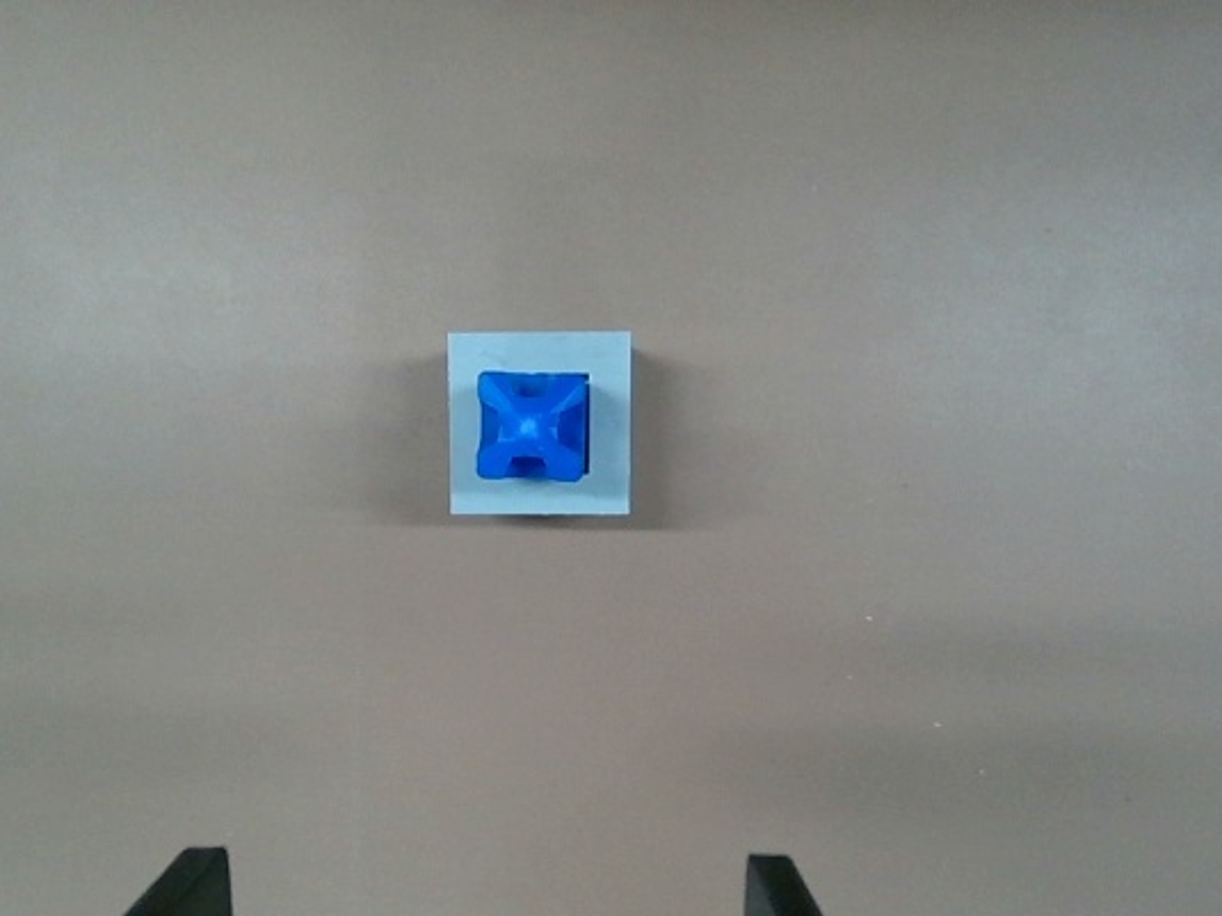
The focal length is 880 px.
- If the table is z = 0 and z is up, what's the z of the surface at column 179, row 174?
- 0 mm
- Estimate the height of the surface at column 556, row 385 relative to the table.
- 83 mm
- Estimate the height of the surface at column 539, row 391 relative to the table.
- 81 mm
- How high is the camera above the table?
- 517 mm
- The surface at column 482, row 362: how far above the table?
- 80 mm
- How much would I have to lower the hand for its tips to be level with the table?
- 372 mm
